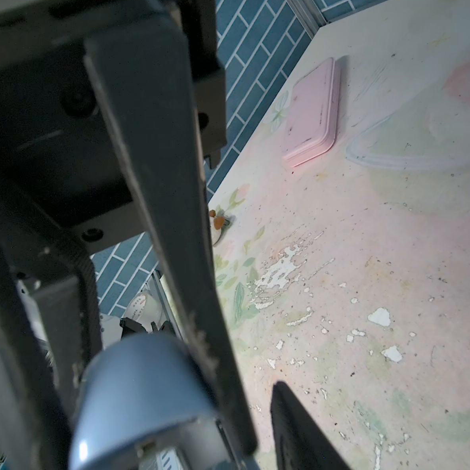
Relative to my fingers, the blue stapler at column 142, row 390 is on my left.
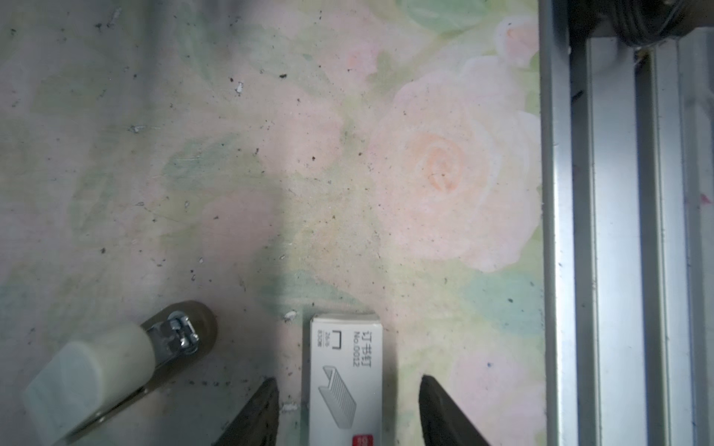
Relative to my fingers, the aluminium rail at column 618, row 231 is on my right.
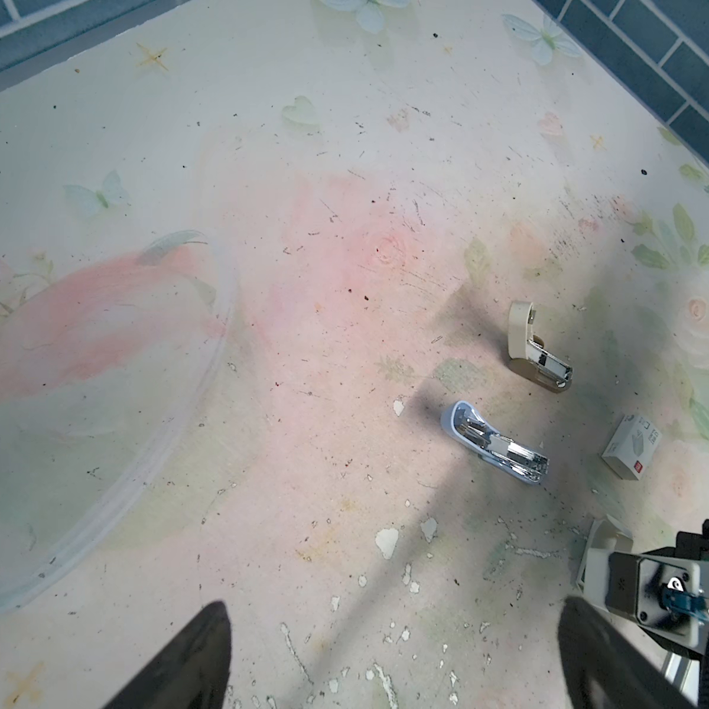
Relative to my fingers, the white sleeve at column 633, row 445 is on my right.
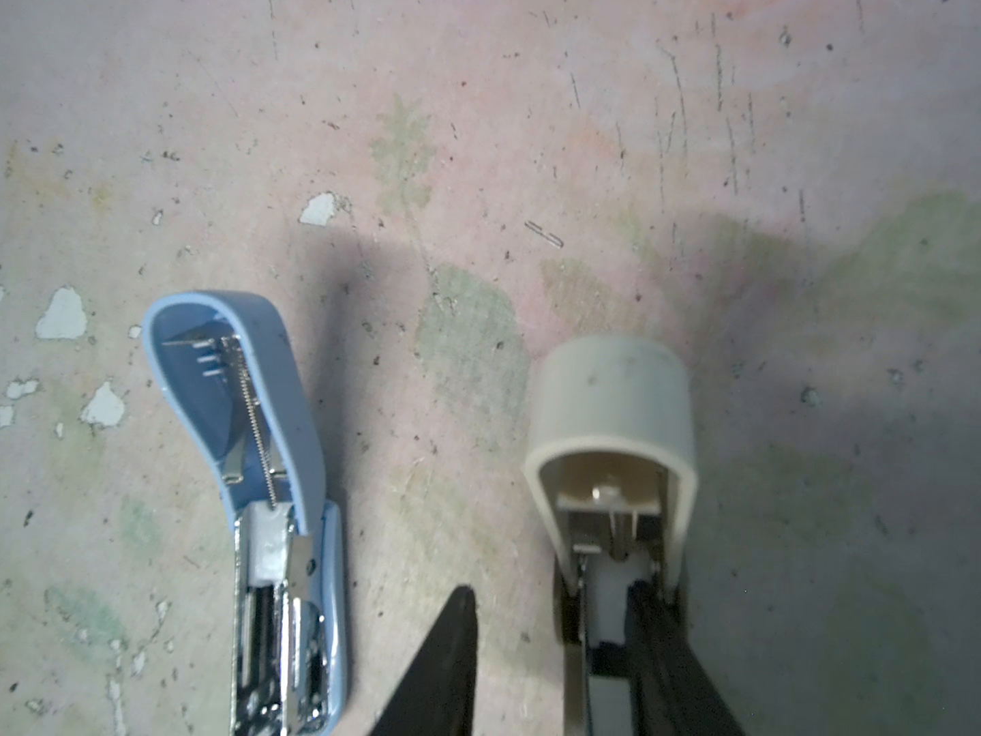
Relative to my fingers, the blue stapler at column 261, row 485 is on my left.
